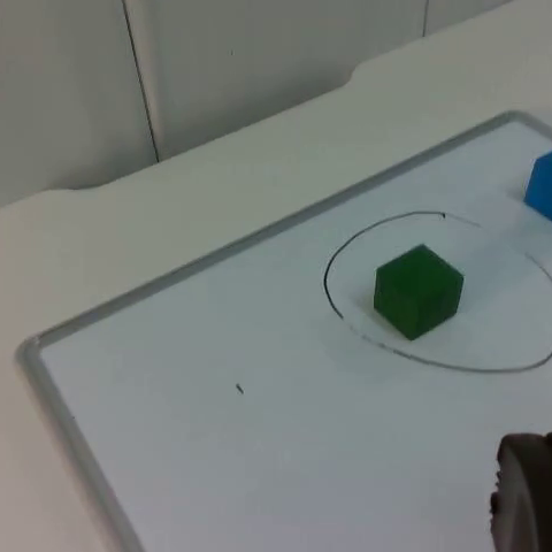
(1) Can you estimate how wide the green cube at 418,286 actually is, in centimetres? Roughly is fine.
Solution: 7 cm.
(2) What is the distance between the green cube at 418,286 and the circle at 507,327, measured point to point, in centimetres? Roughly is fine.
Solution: 9 cm.
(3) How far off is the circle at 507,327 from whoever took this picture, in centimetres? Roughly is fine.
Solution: 58 cm.
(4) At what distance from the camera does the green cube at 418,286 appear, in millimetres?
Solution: 549 mm.
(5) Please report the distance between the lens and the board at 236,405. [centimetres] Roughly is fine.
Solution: 54 cm.
